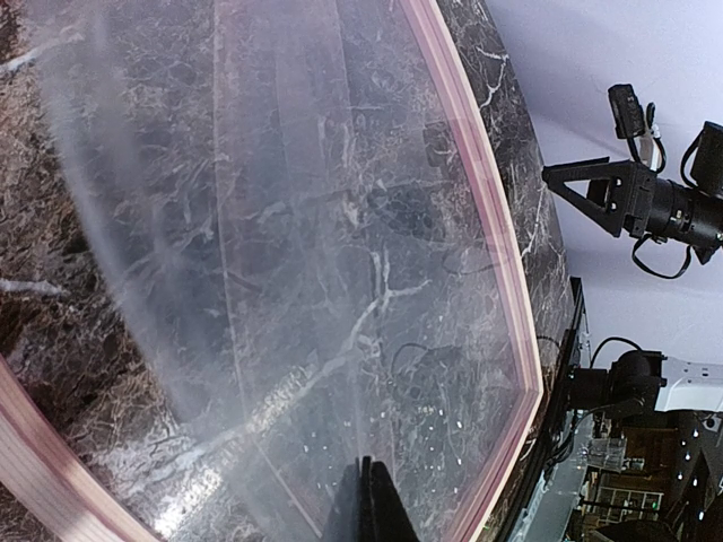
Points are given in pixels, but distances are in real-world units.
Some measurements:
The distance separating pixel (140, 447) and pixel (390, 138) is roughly 0.197 meters.
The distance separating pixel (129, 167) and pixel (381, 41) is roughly 0.178 meters.
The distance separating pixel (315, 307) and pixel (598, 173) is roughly 0.270 meters.
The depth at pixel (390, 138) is 0.215 meters.
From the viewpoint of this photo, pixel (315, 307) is 0.170 meters away.
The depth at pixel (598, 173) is 0.278 meters.
